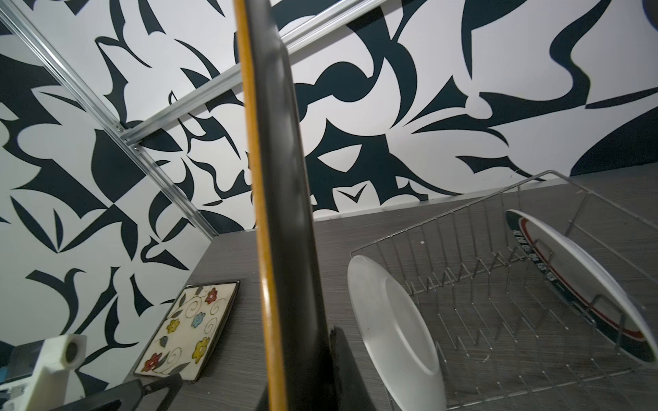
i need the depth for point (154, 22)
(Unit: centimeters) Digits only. 47.5
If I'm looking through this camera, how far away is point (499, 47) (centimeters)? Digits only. 37.9
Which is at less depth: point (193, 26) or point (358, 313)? point (358, 313)
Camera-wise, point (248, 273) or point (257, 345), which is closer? point (257, 345)
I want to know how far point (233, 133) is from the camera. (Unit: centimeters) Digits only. 61.0
